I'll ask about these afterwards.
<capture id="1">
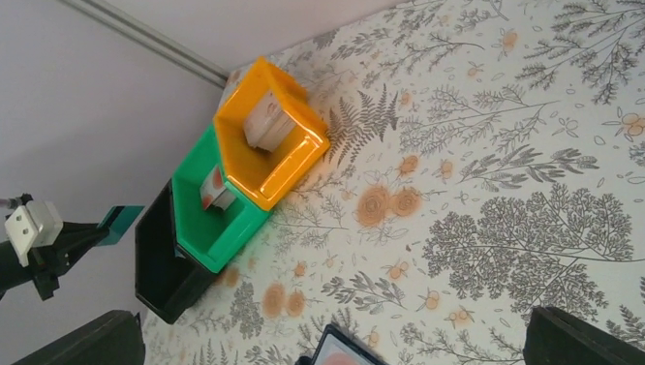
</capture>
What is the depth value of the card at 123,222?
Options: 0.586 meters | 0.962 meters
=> 0.586 meters
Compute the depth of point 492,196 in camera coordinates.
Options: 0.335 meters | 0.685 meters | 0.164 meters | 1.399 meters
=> 0.335 meters
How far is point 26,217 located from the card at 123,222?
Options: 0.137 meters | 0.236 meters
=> 0.137 meters
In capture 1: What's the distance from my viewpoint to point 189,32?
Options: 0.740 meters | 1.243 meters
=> 0.740 meters
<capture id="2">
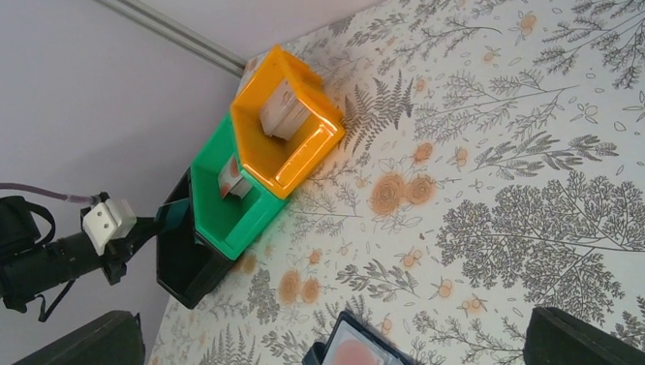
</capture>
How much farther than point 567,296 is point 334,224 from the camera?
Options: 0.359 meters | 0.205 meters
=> 0.205 meters
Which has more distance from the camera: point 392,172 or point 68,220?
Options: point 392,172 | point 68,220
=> point 68,220
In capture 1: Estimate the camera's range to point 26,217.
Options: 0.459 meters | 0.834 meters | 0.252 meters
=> 0.459 meters
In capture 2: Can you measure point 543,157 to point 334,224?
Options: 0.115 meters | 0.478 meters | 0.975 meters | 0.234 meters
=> 0.234 meters
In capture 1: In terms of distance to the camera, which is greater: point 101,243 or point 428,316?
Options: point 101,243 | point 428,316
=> point 101,243
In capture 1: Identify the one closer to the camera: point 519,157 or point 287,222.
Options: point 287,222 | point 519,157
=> point 519,157
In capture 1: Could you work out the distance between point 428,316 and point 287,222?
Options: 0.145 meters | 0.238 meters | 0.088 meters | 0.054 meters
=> 0.238 meters
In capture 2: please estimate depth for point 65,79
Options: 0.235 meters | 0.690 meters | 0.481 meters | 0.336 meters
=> 0.690 meters
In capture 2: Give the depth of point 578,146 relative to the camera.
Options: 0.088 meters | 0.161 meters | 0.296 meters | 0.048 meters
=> 0.296 meters
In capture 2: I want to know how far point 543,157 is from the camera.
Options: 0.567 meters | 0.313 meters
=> 0.313 meters
